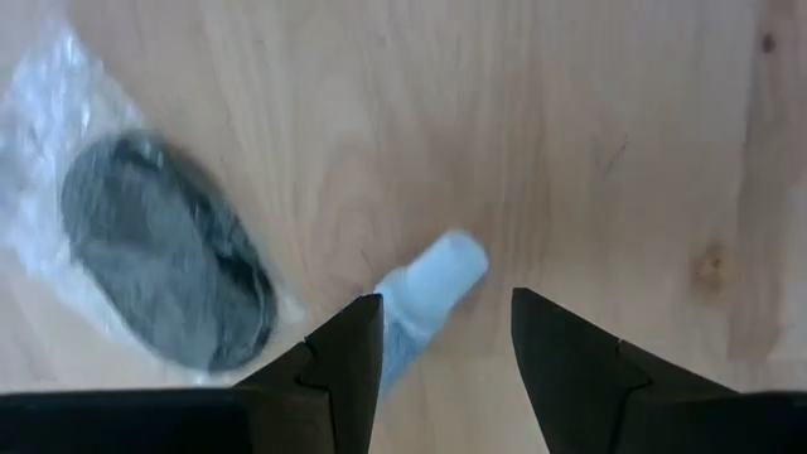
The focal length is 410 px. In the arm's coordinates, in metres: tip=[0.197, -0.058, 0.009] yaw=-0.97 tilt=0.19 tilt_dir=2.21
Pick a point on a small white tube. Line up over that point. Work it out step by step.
Small white tube: at (426, 291)
Spot straight below the gripper: (451, 272)
Error right in the image: about -0.008 m
Error up in the image: about -0.006 m
Image right, in the arm's axes = (cos(yaw), sin(yaw)) = (cos(-0.97), sin(-0.97)) = (0.565, -0.825)
Image up, in the arm's axes = (-sin(yaw), cos(yaw)) = (0.825, 0.565)
Move = error right * image right + error up * image up = -0.008 * (0.565, -0.825) + (-0.006) * (0.825, 0.565) = (-0.009, 0.003) m
New position = tip + move = (0.197, -0.058) + (-0.009, 0.003) = (0.188, -0.055) m
Distance to move = sqrt((-0.009)^2 + 0.003^2) = 0.009 m
Lined up already (within 0.02 m)? 0.009 < 0.02, so yes
